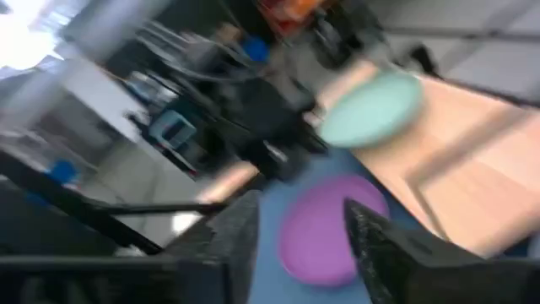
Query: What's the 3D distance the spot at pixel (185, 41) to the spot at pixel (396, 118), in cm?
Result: Around 36.3 cm.
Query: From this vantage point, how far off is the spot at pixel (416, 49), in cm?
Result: The depth is 59.8 cm.
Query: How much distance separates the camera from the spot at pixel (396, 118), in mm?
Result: That's 472 mm.
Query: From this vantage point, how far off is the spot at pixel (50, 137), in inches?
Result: 159.8 in or so.
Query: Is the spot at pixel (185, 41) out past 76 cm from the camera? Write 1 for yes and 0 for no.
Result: 0
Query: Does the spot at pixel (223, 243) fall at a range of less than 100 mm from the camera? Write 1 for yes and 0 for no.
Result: 1
